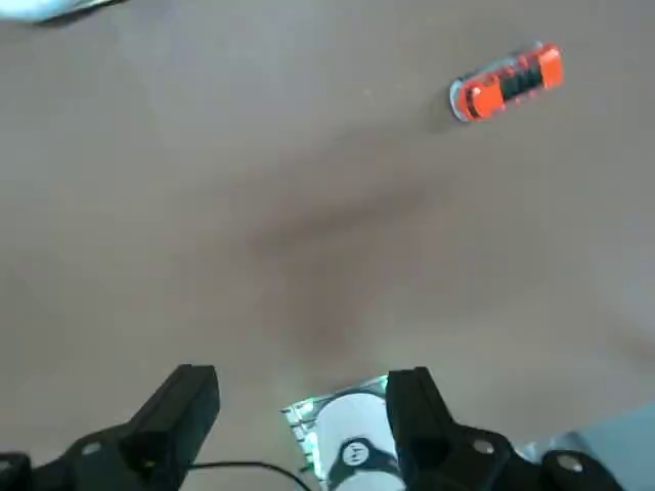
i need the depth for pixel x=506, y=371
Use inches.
Approx. 27.5 in

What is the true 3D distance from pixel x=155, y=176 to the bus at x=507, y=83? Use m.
Approx. 0.444 m

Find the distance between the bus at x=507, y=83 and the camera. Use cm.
Approx. 45.6 cm

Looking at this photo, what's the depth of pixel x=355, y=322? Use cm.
Approx. 62.5 cm

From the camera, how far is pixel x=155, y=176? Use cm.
Approx. 50.6 cm

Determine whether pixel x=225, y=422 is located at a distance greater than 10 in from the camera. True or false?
True

